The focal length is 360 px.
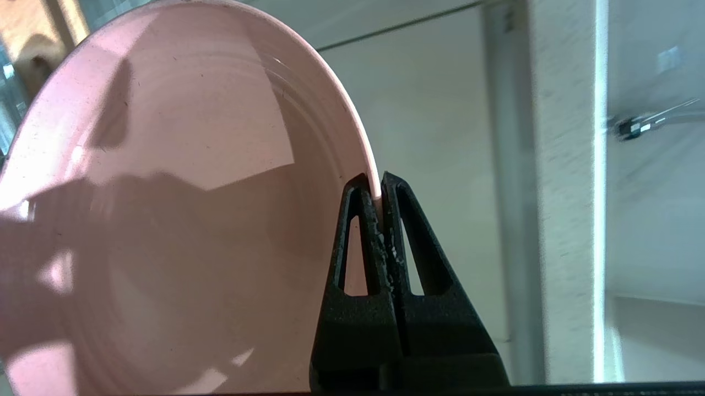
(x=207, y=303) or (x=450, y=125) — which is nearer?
(x=207, y=303)

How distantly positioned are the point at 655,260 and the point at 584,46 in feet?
2.483

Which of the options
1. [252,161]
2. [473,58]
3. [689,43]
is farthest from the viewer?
[689,43]

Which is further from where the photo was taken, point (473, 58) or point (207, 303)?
point (473, 58)

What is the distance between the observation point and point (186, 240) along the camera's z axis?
195 millimetres

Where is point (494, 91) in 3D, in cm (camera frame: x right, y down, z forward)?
(11.4, -8.9, 28.5)

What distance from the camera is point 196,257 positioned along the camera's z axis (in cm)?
19.4

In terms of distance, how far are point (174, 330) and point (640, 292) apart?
3.167 feet

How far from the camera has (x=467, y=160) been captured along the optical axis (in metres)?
0.317

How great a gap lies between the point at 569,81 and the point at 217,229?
24.6cm

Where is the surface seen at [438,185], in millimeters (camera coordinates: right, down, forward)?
(80, -16, 339)

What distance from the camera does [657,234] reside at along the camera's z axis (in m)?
0.734

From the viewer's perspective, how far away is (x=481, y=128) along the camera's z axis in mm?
301

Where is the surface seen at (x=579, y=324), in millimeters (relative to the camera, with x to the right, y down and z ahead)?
(191, 104, 299)

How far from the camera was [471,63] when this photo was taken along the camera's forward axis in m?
0.286

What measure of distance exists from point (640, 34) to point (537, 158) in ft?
1.925

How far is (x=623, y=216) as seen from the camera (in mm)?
755

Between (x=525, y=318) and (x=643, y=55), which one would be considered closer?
(x=525, y=318)

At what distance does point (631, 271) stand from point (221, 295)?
3.023 ft

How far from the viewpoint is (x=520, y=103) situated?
0.279 metres

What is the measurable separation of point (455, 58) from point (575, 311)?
0.234 metres

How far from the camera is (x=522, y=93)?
0.274m

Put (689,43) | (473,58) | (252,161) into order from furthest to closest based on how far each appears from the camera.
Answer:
(689,43)
(473,58)
(252,161)
